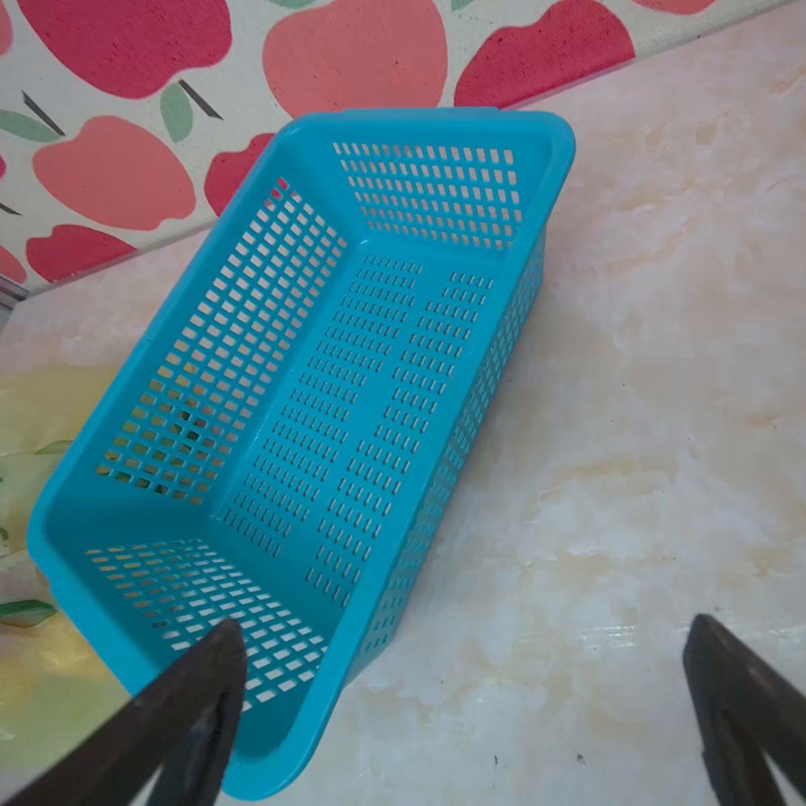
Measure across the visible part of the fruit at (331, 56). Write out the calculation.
Real span ≈ 18.2 cm
Edges: (262, 62), (447, 48)
Span in the image = sqrt((447 - 262)^2 + (62 - 48)^2) = 186 px
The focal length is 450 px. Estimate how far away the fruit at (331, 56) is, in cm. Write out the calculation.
Depth = focal length * real span / span in the image = 450 * 18.2 / 186 = 44.0 cm
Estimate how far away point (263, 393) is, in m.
0.388
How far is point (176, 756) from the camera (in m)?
0.079
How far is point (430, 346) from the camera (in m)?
0.363
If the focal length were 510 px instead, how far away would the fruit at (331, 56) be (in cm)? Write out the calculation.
Depth = focal length * real span / span in the image = 510 * 18.2 / 186 = 49.9 cm
